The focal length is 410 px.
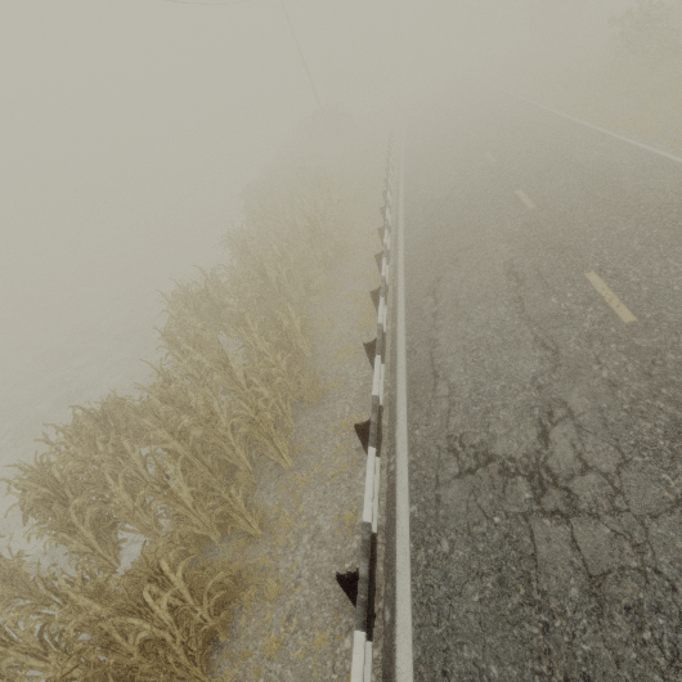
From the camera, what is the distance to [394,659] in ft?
12.9

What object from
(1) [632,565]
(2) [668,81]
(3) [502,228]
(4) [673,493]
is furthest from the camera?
(2) [668,81]

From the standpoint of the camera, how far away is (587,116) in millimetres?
17444

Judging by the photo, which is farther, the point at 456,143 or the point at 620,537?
the point at 456,143

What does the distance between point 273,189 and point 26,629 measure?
2362cm

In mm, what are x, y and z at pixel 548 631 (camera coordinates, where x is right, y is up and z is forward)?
(1858, -2600, 3643)

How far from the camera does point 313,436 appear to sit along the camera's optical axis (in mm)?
7178

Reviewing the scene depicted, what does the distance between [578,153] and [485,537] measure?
13656 mm

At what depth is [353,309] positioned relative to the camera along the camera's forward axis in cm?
1067

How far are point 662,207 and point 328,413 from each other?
8326 millimetres

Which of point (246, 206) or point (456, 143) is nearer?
point (456, 143)

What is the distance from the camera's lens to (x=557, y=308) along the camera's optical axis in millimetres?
7347

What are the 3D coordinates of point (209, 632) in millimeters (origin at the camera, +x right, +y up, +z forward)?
(-1566, -3463, 4743)

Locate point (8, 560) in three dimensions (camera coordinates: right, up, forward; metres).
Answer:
(-5.27, -3.48, 6.30)

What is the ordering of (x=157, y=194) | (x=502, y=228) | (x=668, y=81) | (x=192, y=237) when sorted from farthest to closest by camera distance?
(x=157, y=194), (x=192, y=237), (x=668, y=81), (x=502, y=228)

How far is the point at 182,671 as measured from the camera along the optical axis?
4189 mm

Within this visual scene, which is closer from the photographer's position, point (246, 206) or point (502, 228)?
point (502, 228)

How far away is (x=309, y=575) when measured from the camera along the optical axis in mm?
5075

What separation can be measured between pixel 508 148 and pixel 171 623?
1856 centimetres
